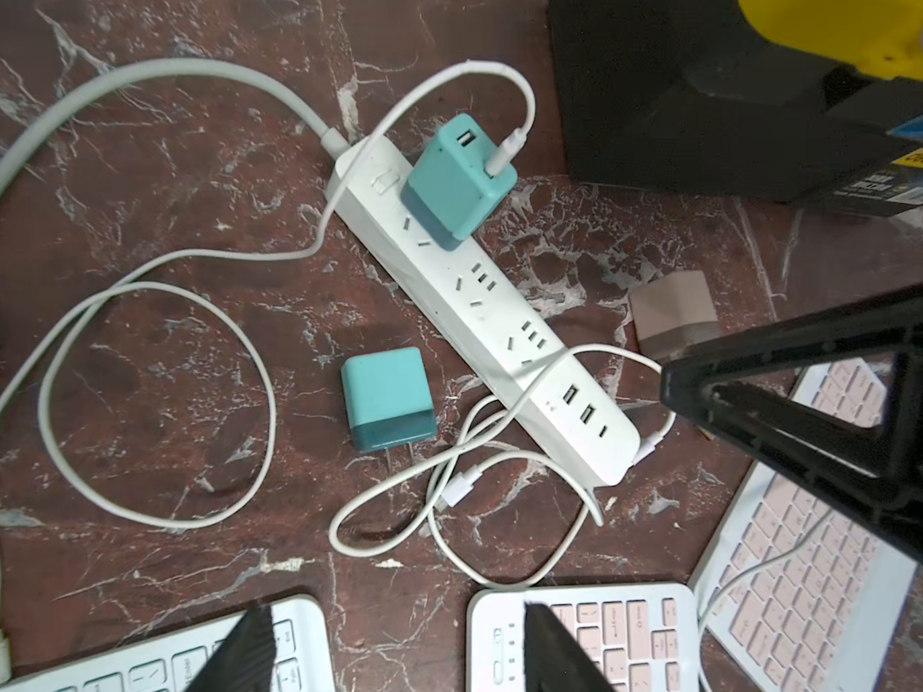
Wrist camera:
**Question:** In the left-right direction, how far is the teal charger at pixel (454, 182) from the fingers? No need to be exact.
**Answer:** 0.03 m to the right.

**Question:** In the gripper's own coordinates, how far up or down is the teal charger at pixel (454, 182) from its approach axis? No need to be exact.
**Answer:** 0.06 m up.

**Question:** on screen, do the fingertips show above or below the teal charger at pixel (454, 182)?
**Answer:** Below.

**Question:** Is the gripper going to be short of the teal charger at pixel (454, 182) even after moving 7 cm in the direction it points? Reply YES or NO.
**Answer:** YES.

